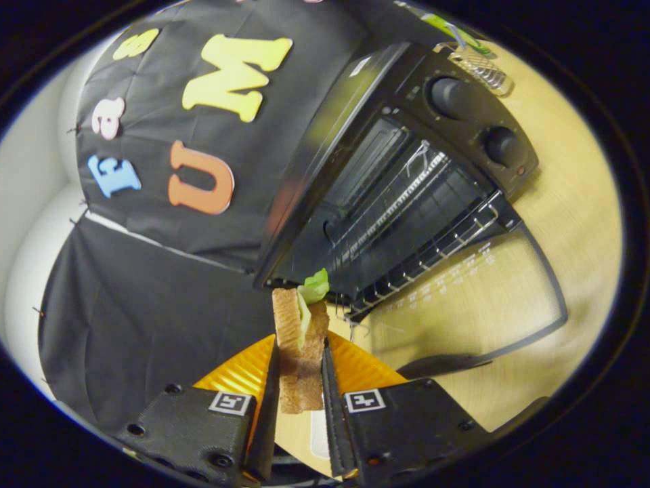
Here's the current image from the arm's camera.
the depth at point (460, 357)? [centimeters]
~18.6 cm
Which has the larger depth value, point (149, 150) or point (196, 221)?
point (196, 221)
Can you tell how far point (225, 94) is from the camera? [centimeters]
~43.9 cm
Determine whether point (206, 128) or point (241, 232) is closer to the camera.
point (206, 128)
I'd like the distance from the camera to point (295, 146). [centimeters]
~56.3 cm
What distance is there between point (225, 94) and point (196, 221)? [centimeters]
~58.3 cm
